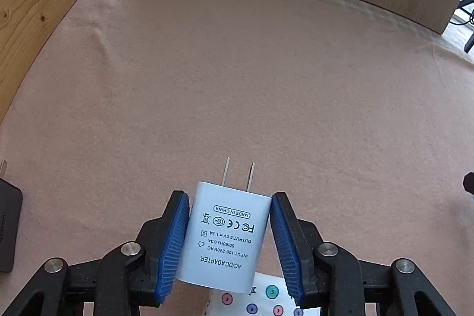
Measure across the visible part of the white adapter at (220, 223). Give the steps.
True size ≈ 3.3 cm
Endpoints: (189, 216), (264, 233)
Apparent size = sqrt((264 - 189)^2 + (233 - 216)^2) = 77 px
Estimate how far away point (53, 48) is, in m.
0.22
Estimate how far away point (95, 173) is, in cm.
17.2
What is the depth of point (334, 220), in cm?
17.7
